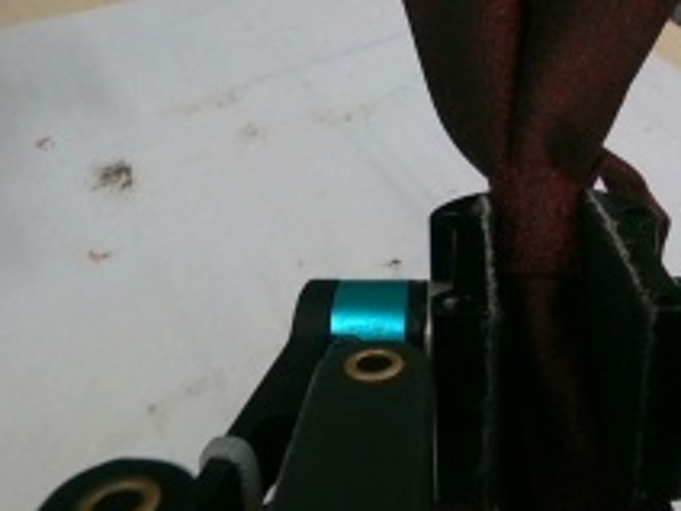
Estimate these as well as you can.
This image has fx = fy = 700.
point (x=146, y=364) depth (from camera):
30.6 centimeters.
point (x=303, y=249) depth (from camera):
34.1 centimeters.
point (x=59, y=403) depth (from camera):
29.7 centimeters.
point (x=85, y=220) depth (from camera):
36.6 centimeters.
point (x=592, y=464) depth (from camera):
8.7 centimeters.
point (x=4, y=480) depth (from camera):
27.8 centimeters.
